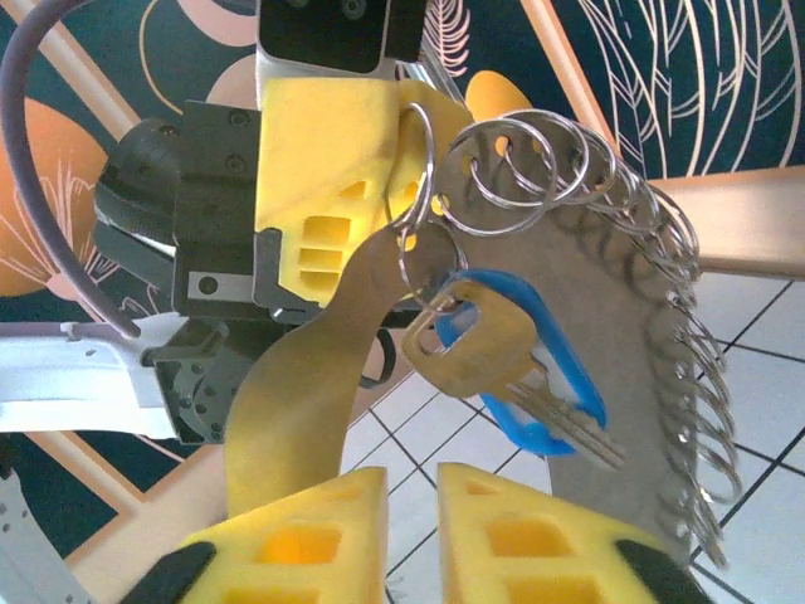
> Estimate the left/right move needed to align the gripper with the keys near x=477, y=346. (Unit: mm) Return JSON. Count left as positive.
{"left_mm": -12}
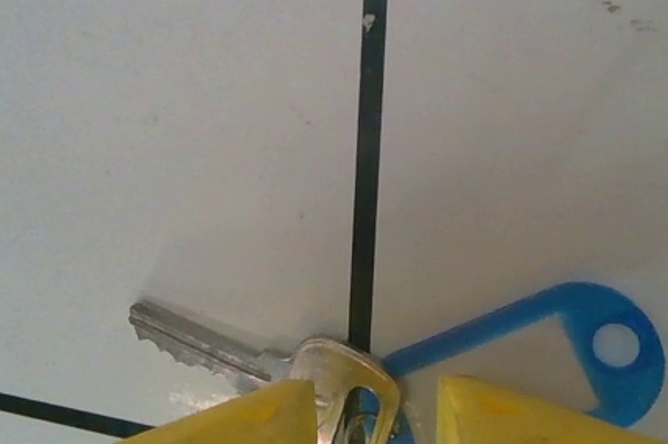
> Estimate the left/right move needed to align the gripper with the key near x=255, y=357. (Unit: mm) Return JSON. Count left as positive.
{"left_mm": 21}
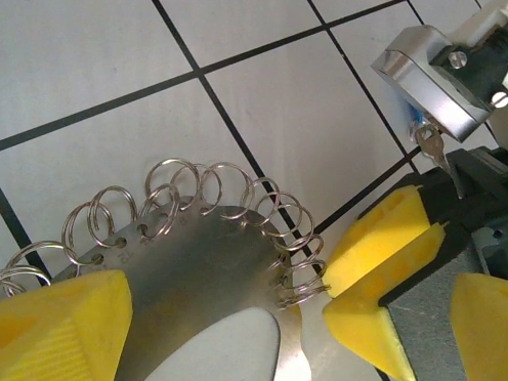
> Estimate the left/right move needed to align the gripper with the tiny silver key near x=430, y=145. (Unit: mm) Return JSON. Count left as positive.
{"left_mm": -95}
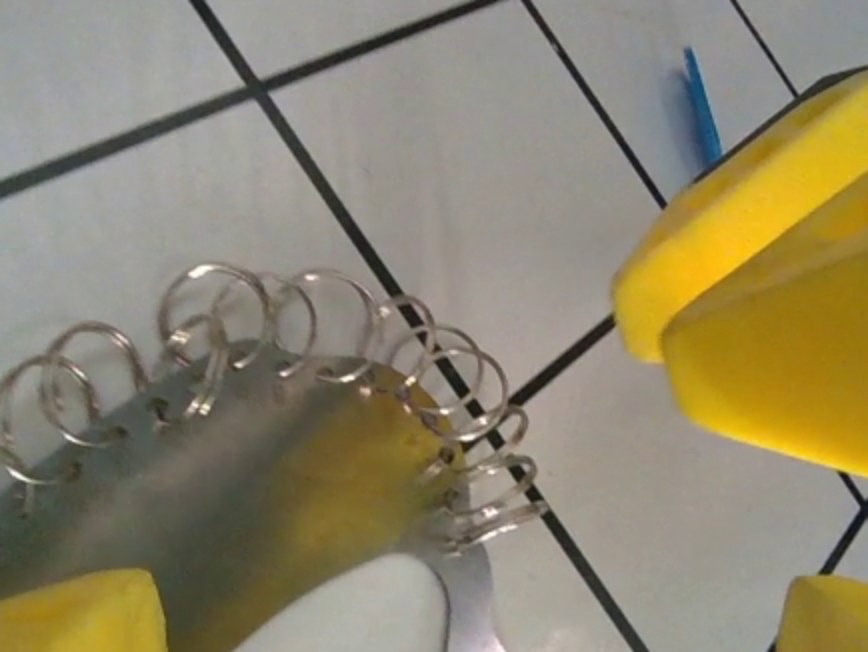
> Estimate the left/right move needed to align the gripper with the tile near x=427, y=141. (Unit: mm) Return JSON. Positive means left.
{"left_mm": 11}
